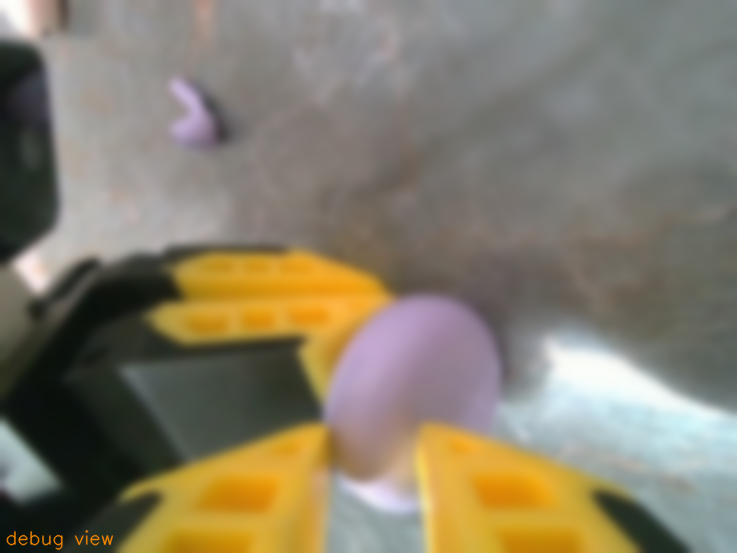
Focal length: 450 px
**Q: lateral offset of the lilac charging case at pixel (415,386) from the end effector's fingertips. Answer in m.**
0.008 m right

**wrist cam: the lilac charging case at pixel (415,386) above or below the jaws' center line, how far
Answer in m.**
0.010 m up

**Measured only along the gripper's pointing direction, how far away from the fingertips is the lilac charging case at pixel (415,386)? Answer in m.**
about 0.006 m

